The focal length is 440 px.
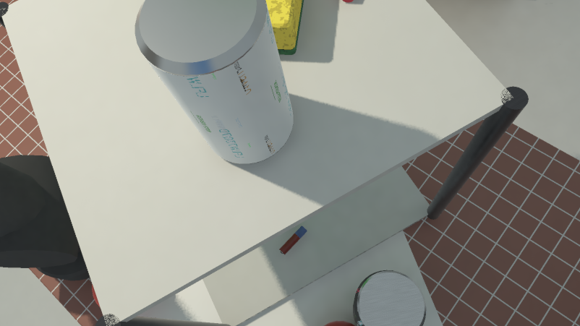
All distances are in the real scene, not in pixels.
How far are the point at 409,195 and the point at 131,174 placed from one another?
39.1cm

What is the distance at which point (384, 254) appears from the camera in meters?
0.577

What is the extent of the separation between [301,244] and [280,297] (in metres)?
0.073

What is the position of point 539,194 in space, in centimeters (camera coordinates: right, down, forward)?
(33.0, 4.1, 58.3)

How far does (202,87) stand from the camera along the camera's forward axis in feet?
0.687

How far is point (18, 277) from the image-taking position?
132.5 cm

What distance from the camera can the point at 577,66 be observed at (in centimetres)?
135.7

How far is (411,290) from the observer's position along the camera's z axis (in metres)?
0.439

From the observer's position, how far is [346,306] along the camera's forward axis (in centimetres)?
55.9

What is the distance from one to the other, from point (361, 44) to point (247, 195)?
0.145 m

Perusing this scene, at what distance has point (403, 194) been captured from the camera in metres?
0.593

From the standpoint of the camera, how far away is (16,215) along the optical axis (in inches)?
18.27

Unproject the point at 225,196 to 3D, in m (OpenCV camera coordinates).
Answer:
(-0.044, 0.024, 0.302)

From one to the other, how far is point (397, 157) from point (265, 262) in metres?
0.332

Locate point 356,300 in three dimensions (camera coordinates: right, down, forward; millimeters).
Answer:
(70, 144, 457)

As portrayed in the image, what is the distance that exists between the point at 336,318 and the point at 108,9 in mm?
434

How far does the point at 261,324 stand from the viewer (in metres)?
0.563

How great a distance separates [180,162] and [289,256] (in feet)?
0.994
